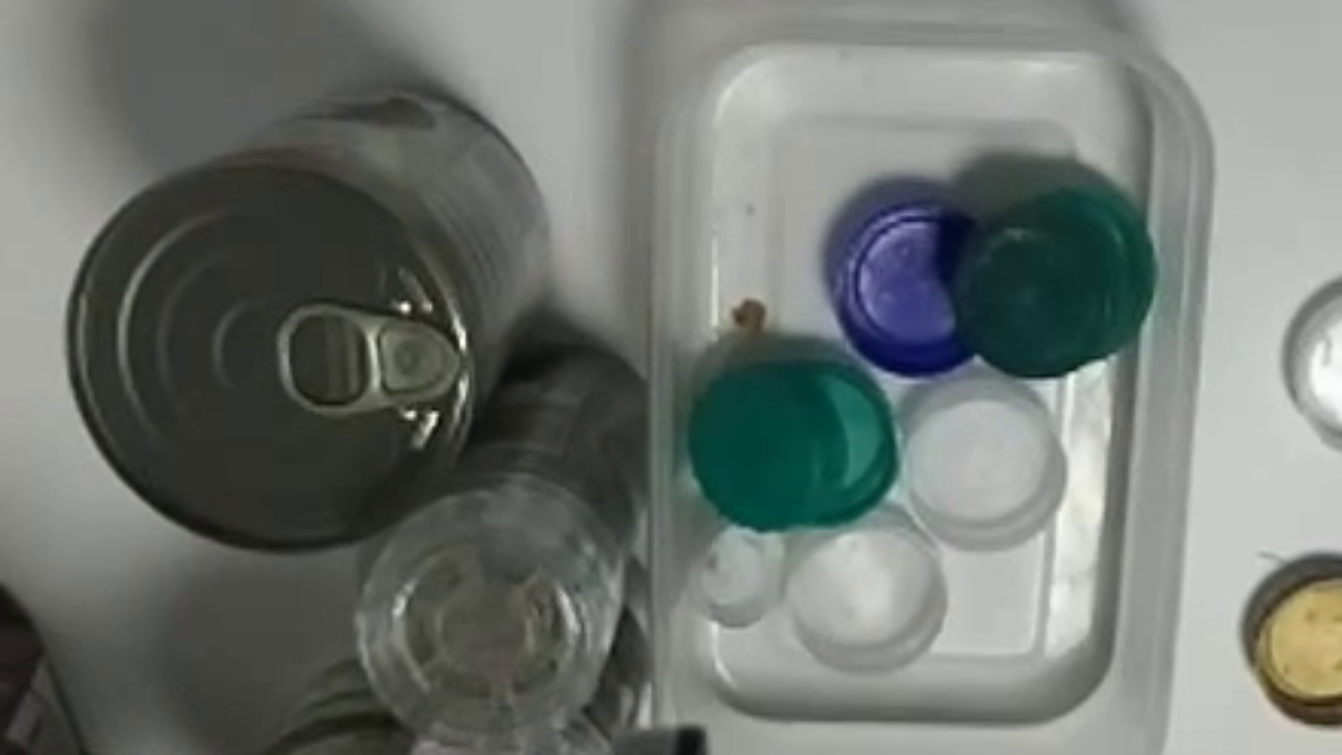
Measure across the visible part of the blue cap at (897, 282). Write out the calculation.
Physical size ≈ 4.3 cm
Edge pixels: (896, 372), (900, 181)
Apparent size = √((900 − 896)² + (372 − 181)²) = 191 px
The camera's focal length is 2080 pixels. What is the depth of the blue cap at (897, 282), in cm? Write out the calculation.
Distance = focal length × physical size ÷ apparent size = 2080 × 4.3 ÷ 191 = 46.8 cm
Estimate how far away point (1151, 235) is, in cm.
48.0
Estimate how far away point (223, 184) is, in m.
0.373
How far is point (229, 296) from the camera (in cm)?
37.8
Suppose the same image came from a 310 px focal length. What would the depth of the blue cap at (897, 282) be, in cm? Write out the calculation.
Distance = focal length × physical size ÷ apparent size = 310 × 4.3 ÷ 191 = 7.0 cm
